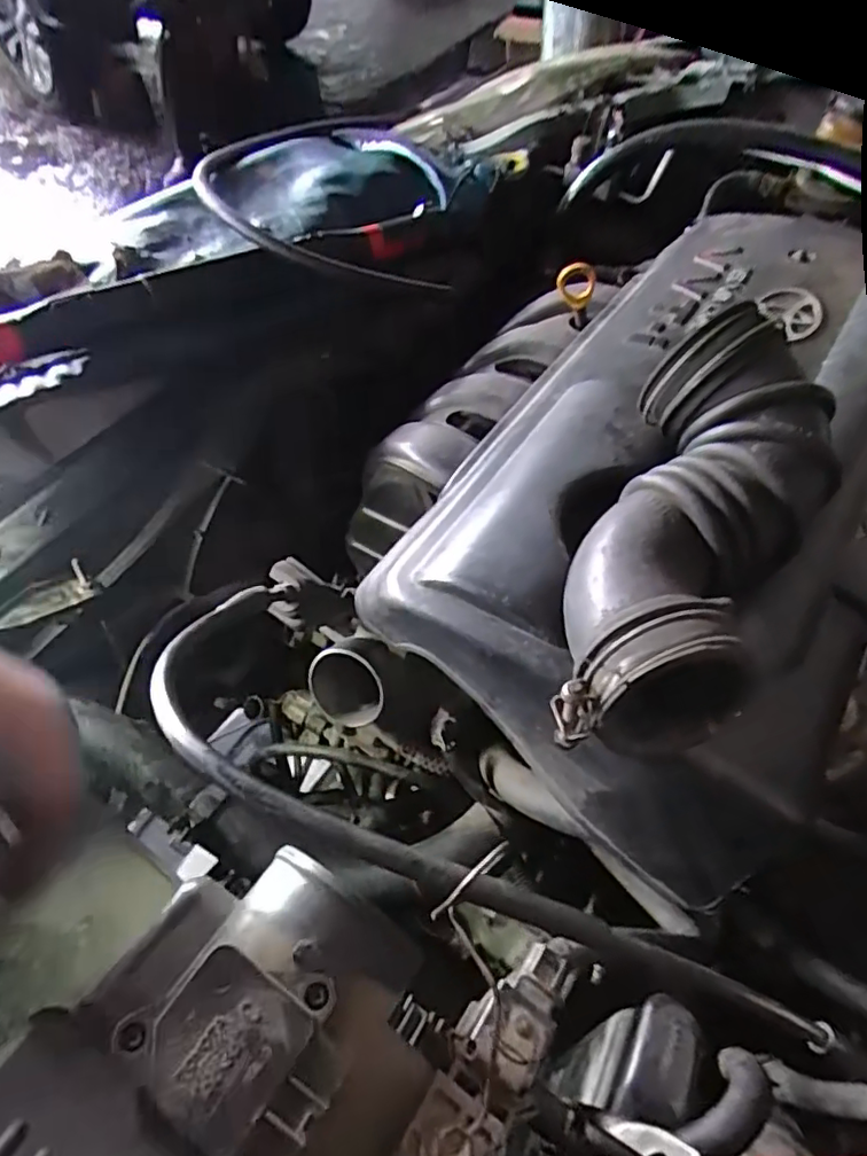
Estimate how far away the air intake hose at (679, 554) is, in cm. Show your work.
Endpoints: (753, 304), (568, 748)
Physical span ≈ 23.6 cm
Apparent span = sqrt((753 - 568)^2 + (748 - 304)^2) = 481 px
Focal length ≈ 660 px
Distance = focal length * physical span / apparent span = 660 * 23.6 / 481 = 32.4 cm
